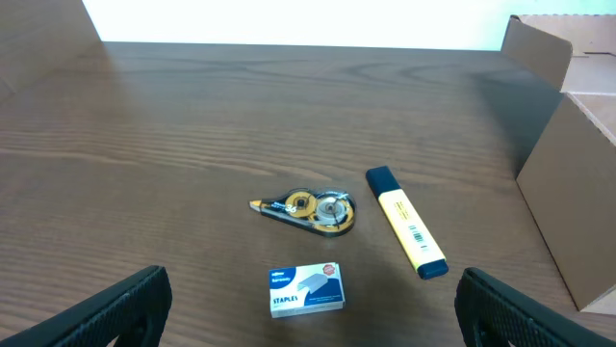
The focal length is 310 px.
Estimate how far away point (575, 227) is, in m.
0.23
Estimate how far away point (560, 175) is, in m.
0.24
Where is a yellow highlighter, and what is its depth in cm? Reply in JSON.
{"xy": [426, 256], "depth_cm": 23.9}
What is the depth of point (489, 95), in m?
0.43
